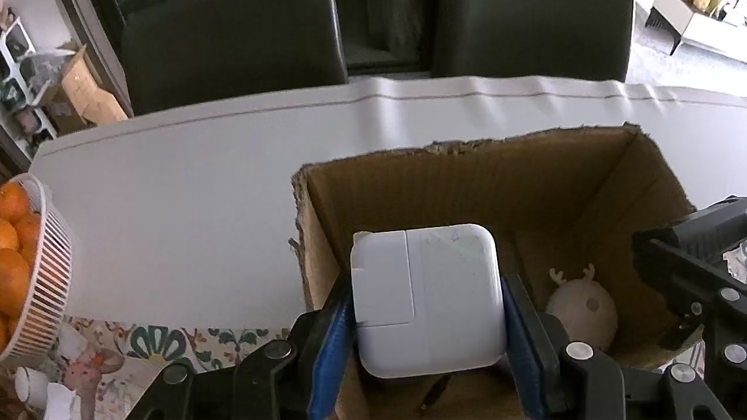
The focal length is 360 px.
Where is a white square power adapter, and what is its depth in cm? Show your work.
Pixel: (426, 289)
Edges: (355, 307), (501, 293)
Apparent size = √((501 - 355)² + (307 - 293)²) = 147 px
Actual size ≈ 4.2 cm
Depth = focal length · actual size / apparent size = 360 · 4.2 / 147 = 10.3 cm
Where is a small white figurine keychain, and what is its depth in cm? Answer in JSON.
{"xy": [583, 305], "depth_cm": 26.2}
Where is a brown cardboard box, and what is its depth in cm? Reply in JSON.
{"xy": [560, 199], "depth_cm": 28.5}
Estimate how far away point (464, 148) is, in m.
0.201
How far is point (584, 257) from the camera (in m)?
0.315
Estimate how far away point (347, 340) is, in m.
0.093
